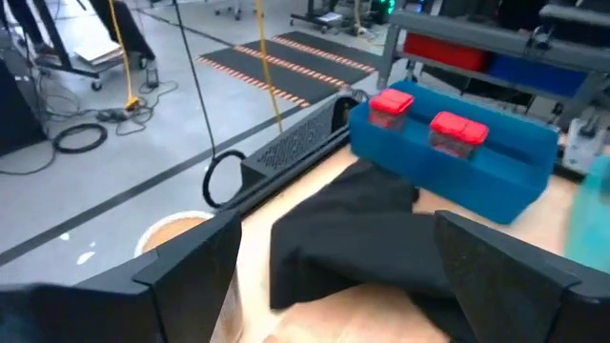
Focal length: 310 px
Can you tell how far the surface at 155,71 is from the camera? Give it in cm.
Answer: Somewhere near 271 cm.
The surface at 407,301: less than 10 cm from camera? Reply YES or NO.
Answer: NO.
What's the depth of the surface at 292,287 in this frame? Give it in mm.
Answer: Maybe 277 mm.
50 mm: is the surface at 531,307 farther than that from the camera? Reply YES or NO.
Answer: YES.
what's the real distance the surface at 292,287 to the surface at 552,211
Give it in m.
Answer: Straight line: 0.36 m.
